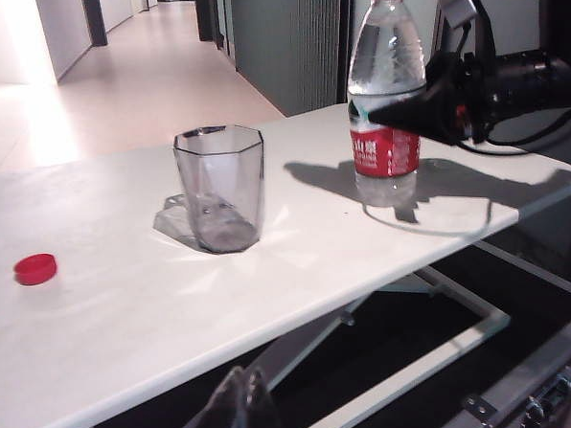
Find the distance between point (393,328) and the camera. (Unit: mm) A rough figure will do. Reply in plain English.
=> The picture puts point (393,328) at a depth of 614 mm.
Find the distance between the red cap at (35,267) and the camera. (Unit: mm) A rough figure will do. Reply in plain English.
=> The picture puts the red cap at (35,267) at a depth of 378 mm.
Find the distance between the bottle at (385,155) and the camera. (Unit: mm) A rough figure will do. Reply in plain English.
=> The picture puts the bottle at (385,155) at a depth of 451 mm.
